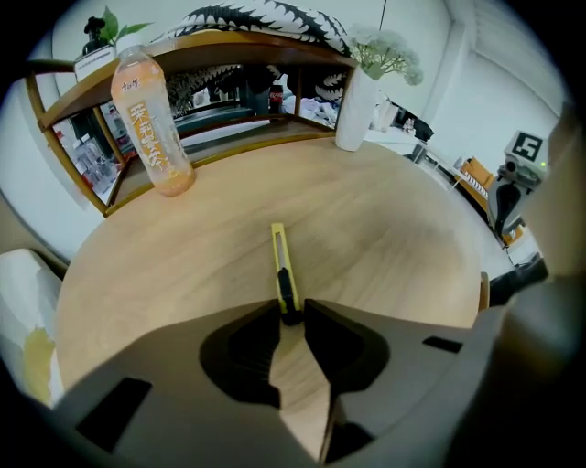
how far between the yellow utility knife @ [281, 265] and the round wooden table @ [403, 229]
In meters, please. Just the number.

0.182

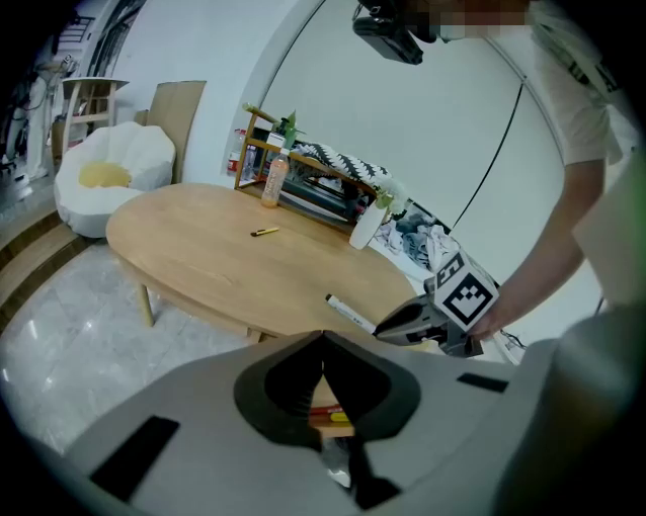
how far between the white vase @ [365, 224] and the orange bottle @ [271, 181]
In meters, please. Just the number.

0.376

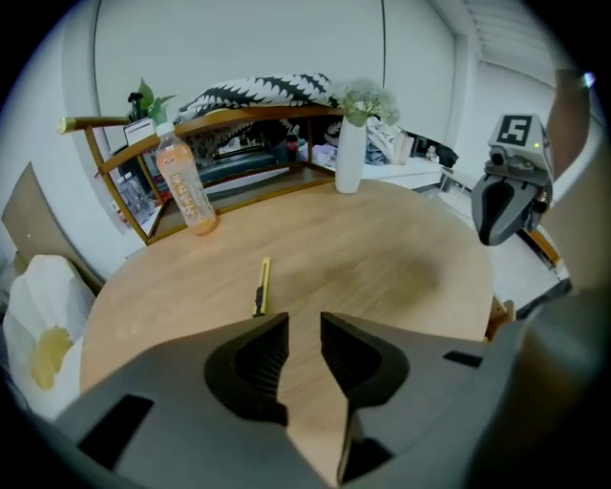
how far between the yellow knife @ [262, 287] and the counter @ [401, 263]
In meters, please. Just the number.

0.220

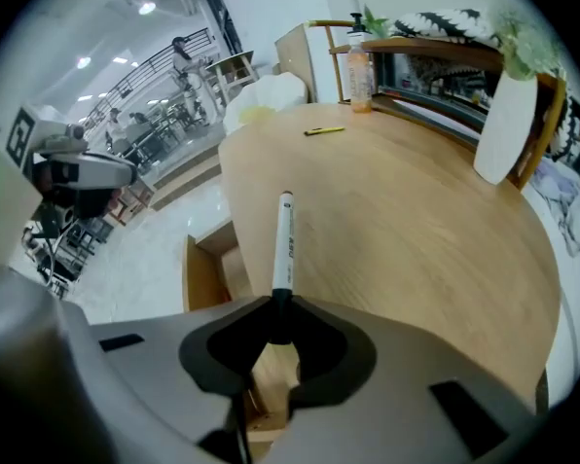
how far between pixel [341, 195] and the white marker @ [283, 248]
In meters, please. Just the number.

0.114

